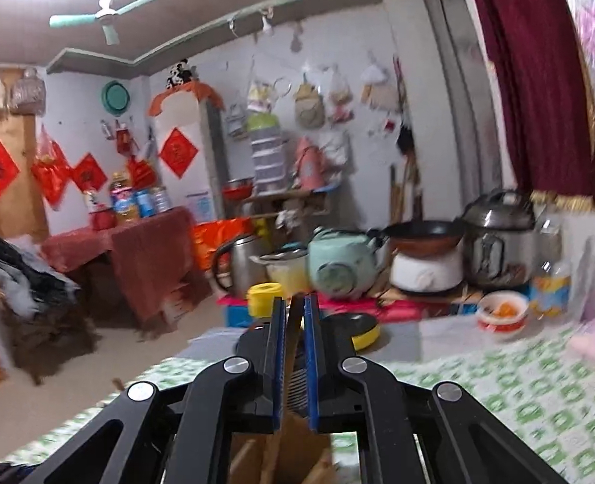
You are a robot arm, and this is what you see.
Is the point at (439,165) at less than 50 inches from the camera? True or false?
false

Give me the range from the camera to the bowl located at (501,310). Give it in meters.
The bowl located at (501,310) sits about 0.558 meters away.

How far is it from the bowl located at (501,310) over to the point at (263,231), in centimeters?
Approximately 187.2 centimeters.

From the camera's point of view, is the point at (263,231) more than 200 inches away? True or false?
false

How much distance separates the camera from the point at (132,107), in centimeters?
Roughly 267.7 centimeters.

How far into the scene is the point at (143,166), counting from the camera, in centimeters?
It's about 268.4 centimeters away.

